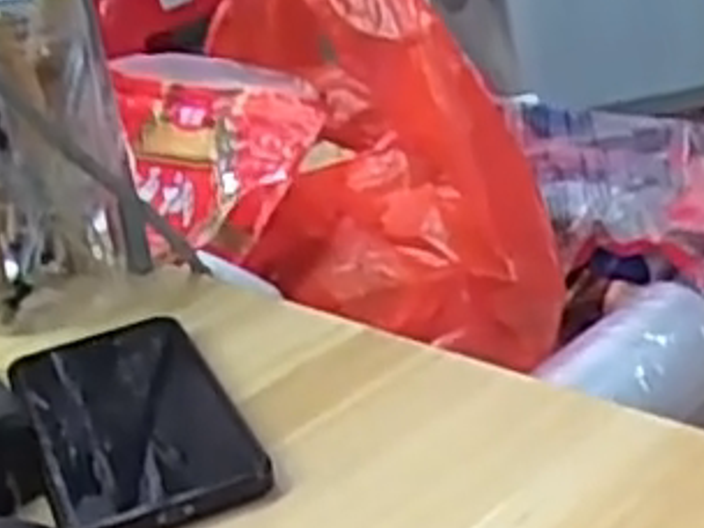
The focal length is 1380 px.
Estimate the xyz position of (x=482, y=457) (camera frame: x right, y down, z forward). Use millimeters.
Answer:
(48, 71, 502)

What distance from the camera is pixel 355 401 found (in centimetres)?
54.2

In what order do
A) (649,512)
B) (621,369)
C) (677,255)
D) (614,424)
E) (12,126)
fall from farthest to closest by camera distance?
(677,255)
(621,369)
(12,126)
(614,424)
(649,512)

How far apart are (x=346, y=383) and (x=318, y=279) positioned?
0.792 feet

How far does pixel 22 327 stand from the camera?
66.7 cm

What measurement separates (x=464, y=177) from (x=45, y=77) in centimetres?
28.2

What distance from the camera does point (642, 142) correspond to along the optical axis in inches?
37.62

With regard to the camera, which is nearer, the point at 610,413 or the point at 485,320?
the point at 610,413

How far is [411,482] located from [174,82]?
0.45 m

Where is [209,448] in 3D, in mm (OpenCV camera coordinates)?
(-74, 96, 719)

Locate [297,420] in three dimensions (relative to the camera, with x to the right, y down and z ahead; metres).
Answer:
(-0.021, 0.061, 0.535)

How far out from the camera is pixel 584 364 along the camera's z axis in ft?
2.55

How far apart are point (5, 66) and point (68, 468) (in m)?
0.20

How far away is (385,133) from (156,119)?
0.15 metres

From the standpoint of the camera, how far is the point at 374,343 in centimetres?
58.9

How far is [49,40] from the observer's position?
618mm

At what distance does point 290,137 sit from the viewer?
0.81 m

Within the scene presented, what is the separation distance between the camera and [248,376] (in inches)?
22.55

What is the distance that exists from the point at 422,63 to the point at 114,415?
27.6 centimetres

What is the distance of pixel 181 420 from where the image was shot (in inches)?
27.98

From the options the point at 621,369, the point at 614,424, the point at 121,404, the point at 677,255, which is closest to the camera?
the point at 614,424

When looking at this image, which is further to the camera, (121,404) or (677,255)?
(677,255)

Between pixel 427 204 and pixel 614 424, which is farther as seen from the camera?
pixel 427 204
